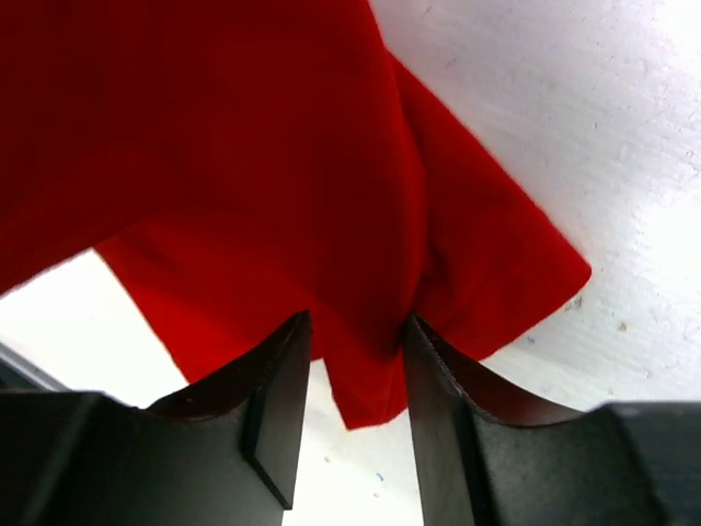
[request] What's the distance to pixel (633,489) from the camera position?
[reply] 3.1 centimeters.
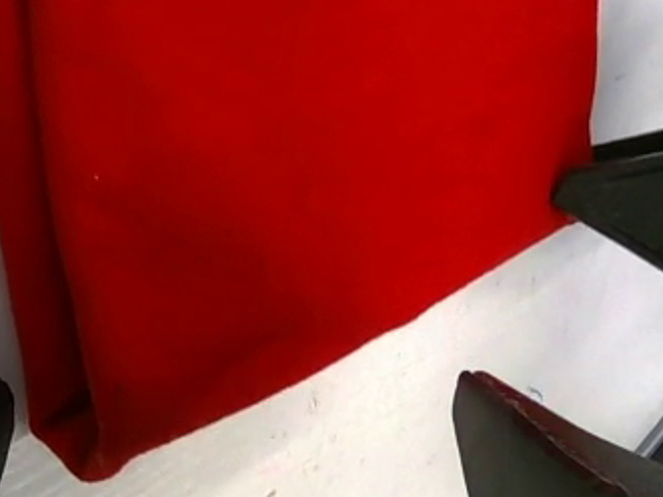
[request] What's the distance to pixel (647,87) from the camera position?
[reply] 35.8 centimeters.
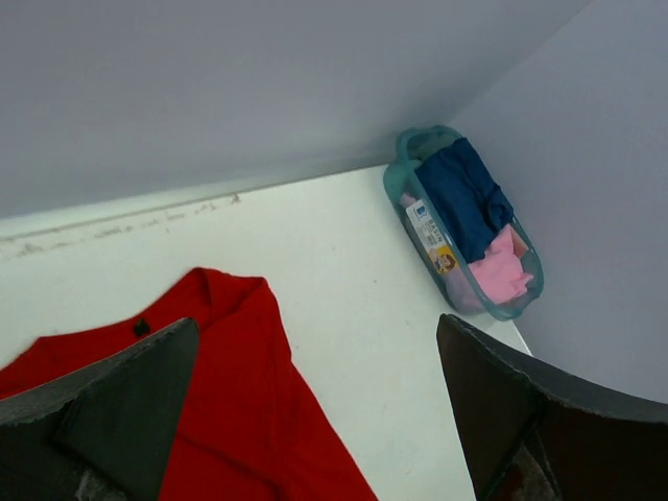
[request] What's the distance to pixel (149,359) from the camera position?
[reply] 10.7 centimeters.
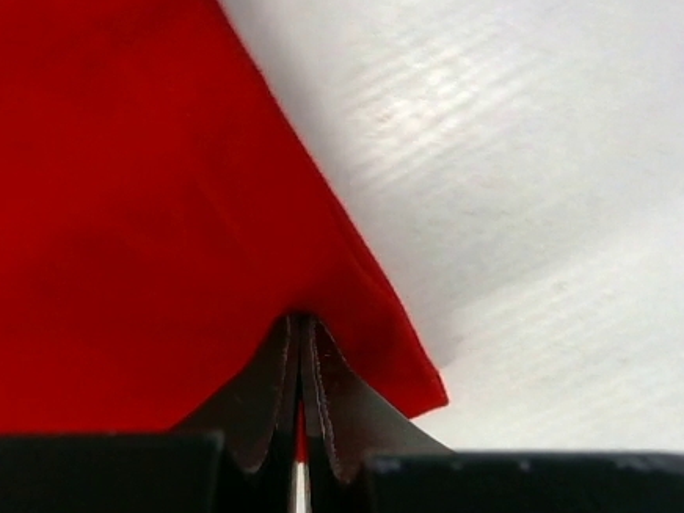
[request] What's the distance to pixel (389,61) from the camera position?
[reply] 12.7 centimeters.
